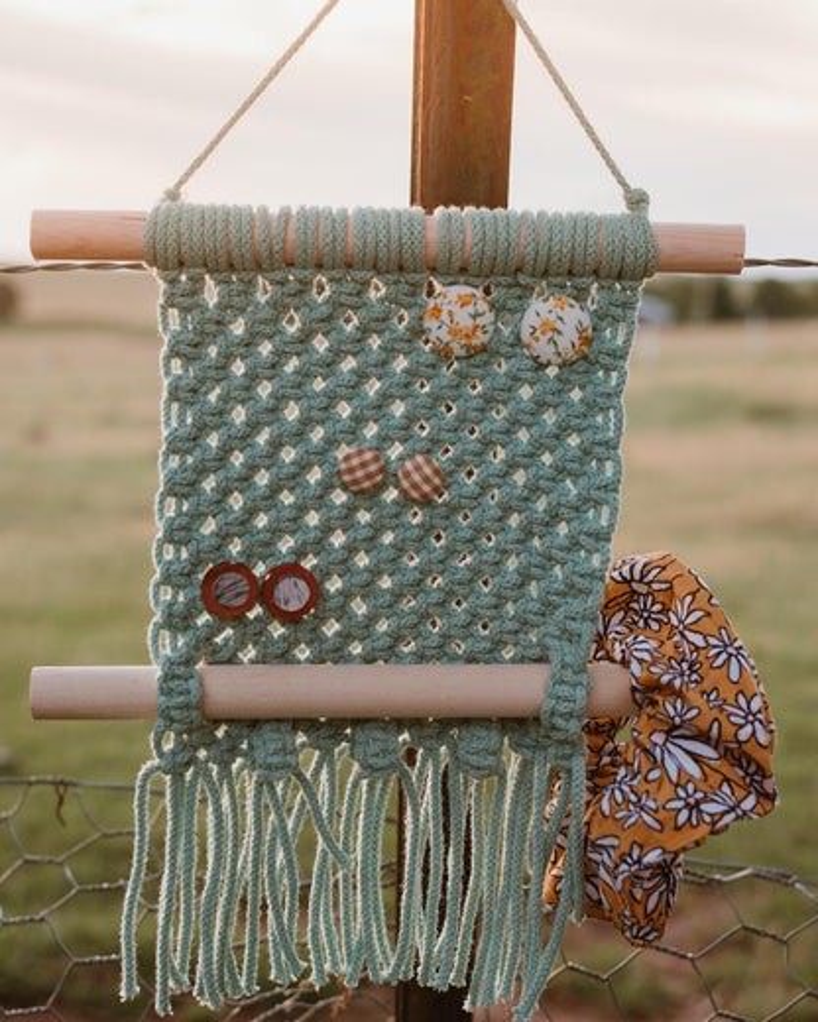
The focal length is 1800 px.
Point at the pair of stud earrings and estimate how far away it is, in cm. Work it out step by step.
Position in the image: (476, 325)
Edges: (423, 317), (590, 333)
Span in the image = sqrt((590 - 423)^2 + (333 - 317)^2) = 168 px
Physical span ≈ 5.1 cm
Distance from the camera = focal length * physical span / span in the image = 1800 * 5.1 / 168 = 54.6 cm
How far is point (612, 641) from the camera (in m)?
0.581
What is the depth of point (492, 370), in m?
0.561
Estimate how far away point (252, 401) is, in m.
0.556
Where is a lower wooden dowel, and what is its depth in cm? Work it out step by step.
Position in the image: (325, 692)
Edges: (30, 692), (626, 692)
Span in the image = 626 - 30 = 596 px
Physical span ≈ 18.1 cm
Distance from the camera = focal length * physical span / span in the image = 1800 * 18.1 / 596 = 54.7 cm
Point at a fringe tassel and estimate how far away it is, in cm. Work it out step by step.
Position in the image: (347, 863)
Edges: (130, 879), (583, 848)
Span in the image = sqrt((583 - 130)^2 + (879 - 848)^2) = 454 px
Physical span ≈ 14.4 cm
Distance from the camera = focal length * physical span / span in the image = 1800 * 14.4 / 454 = 57.1 cm
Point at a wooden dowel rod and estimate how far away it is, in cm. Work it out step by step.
Position in the image: (126, 240)
Edges: (32, 234), (740, 252)
Span in the image = sqrt((740 - 32)^2 + (252 - 234)^2) = 708 px
Physical span ≈ 21.1 cm
Distance from the camera = focal length * physical span / span in the image = 1800 * 21.1 / 708 = 53.6 cm
